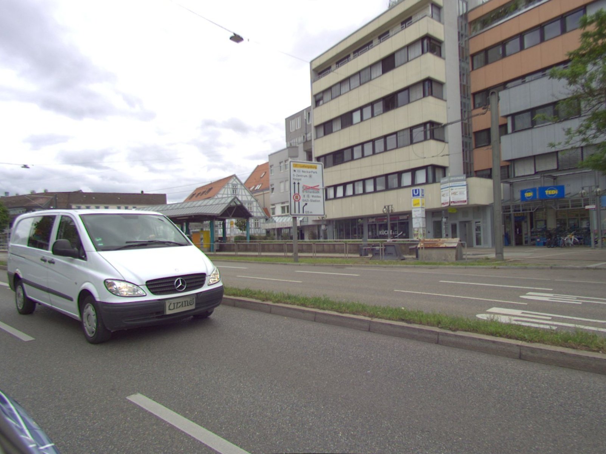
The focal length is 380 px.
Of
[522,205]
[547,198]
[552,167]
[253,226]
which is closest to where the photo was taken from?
[547,198]

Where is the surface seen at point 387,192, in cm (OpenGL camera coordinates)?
(847, 340, -3737)

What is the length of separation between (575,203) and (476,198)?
6.79m

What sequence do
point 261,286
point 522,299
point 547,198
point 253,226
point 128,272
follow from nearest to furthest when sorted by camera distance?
1. point 128,272
2. point 522,299
3. point 261,286
4. point 547,198
5. point 253,226

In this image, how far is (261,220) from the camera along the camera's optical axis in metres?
66.6

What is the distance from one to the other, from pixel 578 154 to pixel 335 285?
26954mm

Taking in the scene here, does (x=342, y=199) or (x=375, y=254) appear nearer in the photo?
(x=375, y=254)

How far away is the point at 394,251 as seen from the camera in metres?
20.5

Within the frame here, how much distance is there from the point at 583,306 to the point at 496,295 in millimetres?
1826

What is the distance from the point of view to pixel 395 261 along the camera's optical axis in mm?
20045

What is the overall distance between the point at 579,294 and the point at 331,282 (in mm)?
6348

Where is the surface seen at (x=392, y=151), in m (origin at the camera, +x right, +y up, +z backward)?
(8.73, 7.17, -36.54)

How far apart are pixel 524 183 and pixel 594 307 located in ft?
89.0

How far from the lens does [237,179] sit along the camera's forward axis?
210ft

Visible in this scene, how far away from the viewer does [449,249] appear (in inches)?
719

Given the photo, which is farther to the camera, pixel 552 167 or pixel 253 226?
pixel 253 226

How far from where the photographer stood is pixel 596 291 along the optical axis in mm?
9467

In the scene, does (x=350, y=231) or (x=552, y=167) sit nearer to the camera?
(x=552, y=167)

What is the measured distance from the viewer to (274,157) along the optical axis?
187 feet

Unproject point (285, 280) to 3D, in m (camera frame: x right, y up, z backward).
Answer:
(-0.57, -1.69, -12.23)

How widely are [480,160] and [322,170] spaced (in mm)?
22336

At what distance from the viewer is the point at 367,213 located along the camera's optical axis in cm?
3927

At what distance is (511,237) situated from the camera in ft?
110
